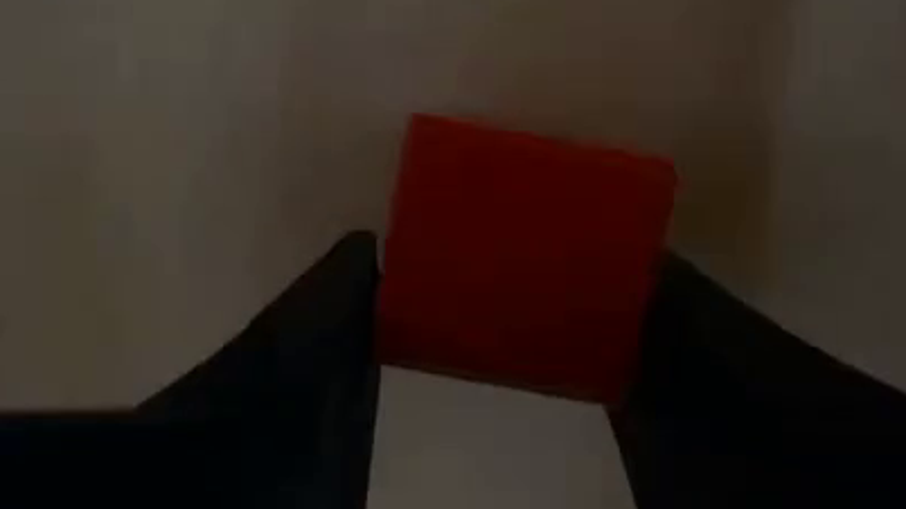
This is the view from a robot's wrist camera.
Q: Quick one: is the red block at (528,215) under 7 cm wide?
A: Yes.
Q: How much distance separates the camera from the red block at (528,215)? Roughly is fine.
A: 0.08 m.
